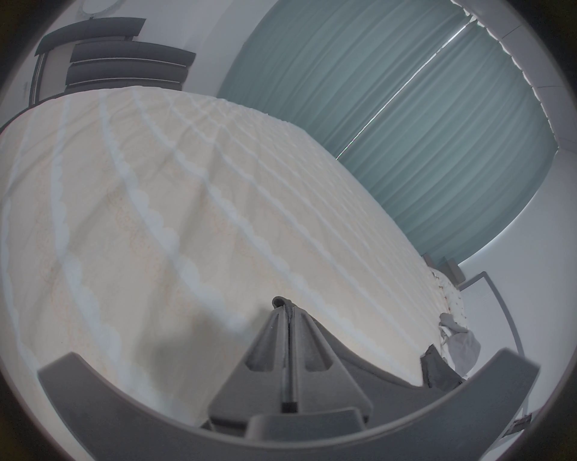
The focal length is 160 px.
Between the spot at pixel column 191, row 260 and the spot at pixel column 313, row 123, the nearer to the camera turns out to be the spot at pixel column 191, row 260.
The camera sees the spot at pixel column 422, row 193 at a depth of 100.3 centimetres.
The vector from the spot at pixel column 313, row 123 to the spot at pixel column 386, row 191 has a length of 86.9 centimetres.
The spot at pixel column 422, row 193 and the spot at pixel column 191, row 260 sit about 149.9 centimetres from each other.
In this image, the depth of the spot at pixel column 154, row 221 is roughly 10.9 centimetres.
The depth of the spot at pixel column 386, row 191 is 116.6 centimetres.
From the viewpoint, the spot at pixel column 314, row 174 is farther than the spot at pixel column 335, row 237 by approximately 16.4 centimetres.
